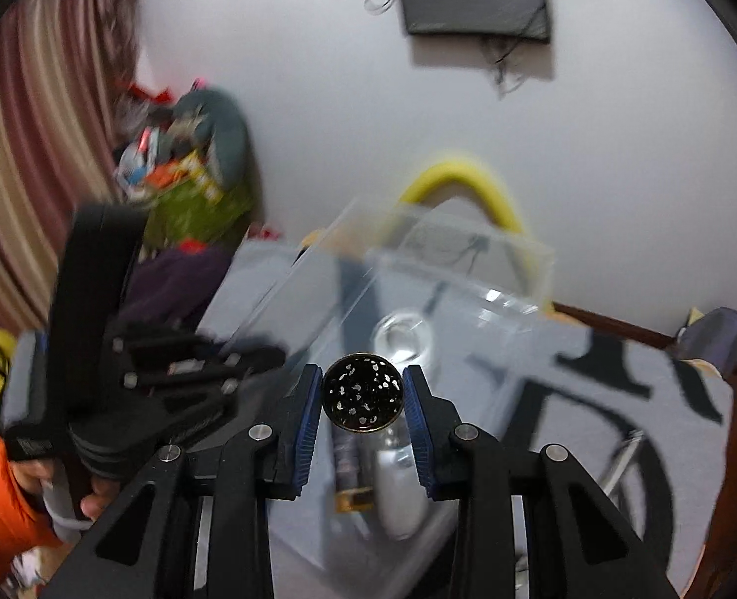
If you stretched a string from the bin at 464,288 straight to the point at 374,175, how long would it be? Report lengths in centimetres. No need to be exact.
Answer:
91 cm
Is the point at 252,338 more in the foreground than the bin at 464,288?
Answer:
yes
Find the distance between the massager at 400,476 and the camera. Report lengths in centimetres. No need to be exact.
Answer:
16 cm
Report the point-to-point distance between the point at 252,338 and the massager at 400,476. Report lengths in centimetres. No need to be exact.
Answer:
13 cm
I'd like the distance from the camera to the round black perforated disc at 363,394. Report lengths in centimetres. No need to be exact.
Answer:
11 cm
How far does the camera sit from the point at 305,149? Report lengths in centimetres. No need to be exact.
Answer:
109 cm
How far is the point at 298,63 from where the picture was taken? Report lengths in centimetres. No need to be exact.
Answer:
83 cm
